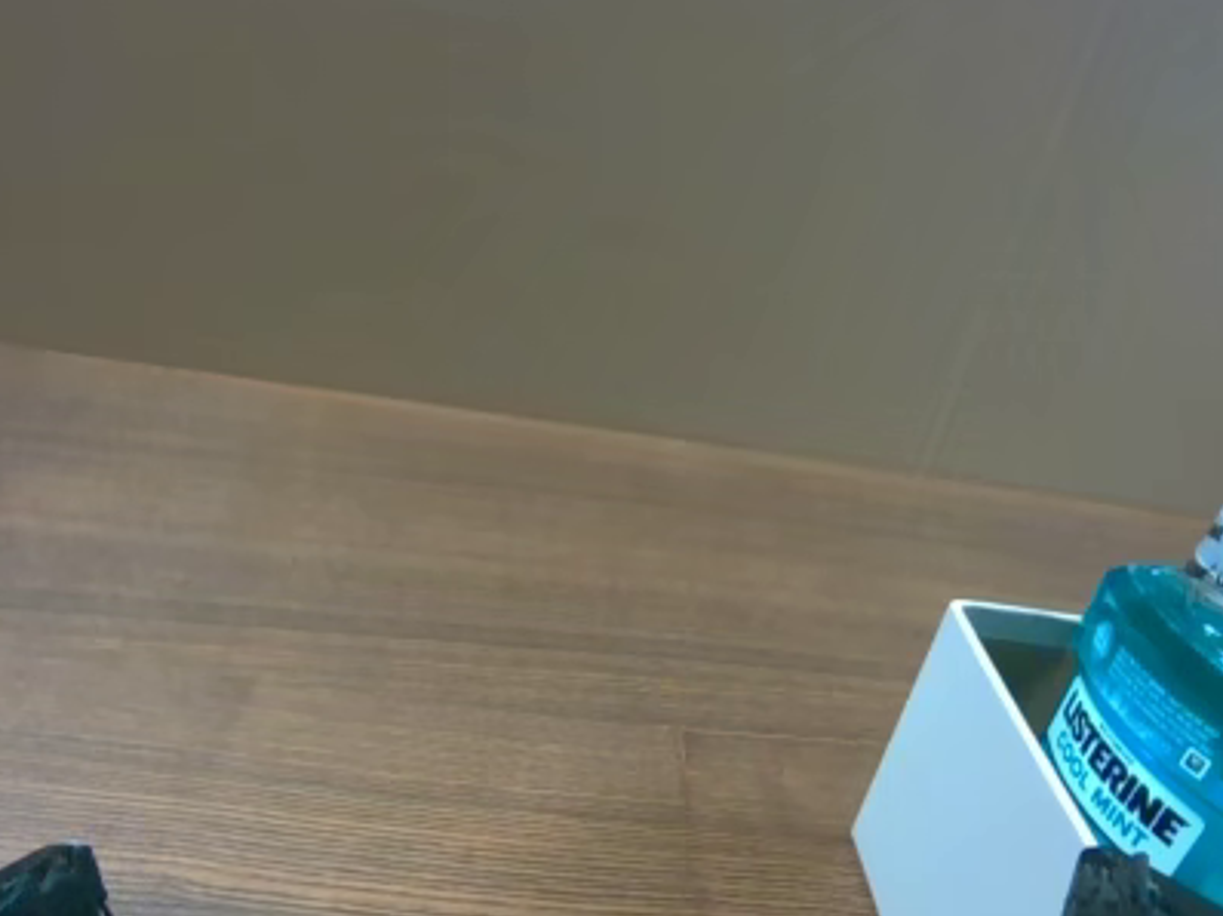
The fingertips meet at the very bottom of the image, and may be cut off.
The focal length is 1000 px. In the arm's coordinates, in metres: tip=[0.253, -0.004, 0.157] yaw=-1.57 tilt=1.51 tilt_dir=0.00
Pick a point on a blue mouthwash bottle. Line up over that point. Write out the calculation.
Blue mouthwash bottle: pixel (1206, 739)
Spot straight below the gripper: below the picture
Offset right in the picture ~ 0.160 m
Offset up in the picture ~ 0.119 m
Picture right, in the arm's axes = (cos(yaw), sin(yaw)) = (cos(-1.57), sin(-1.57)) = (0.001, -1.000)
Picture up, in the arm's axes = (-sin(yaw), cos(yaw)) = (1.000, 0.001)
Move = offset right * picture right + offset up * picture up = 0.160 * (0.001, -1.000) + 0.119 * (1.000, 0.001) = (0.119, -0.160) m
Target = tip + move = (0.253, -0.004) + (0.119, -0.160) = (0.372, -0.164) m
Distance to move = sqrt(0.119**2 + (-0.160)**2) = 0.199 m
Lined up before the move (within 0.02 m)? 0.199 >= 0.02, so no
